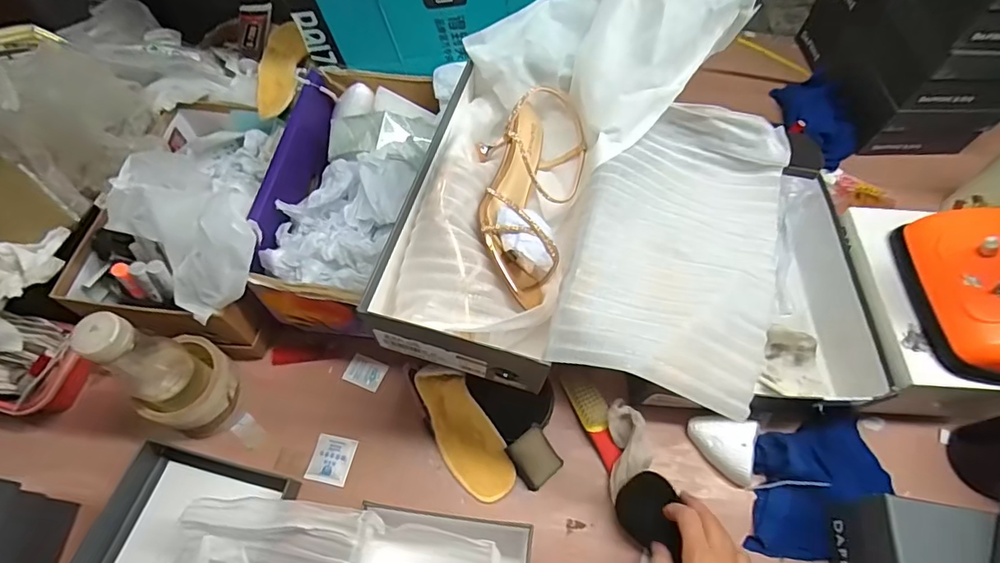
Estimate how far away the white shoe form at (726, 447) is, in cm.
56.1
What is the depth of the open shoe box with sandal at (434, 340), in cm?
47.6
